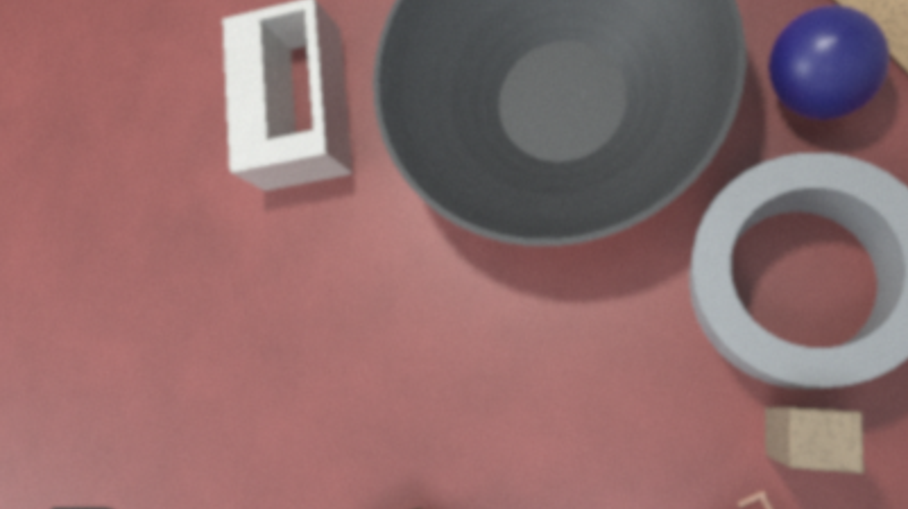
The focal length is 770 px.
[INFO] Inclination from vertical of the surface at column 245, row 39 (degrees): 90°
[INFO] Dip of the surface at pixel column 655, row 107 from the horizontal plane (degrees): 38°
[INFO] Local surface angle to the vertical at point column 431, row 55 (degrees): 48°
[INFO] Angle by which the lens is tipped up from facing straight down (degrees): 19°
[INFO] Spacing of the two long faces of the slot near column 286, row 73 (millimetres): 30 mm
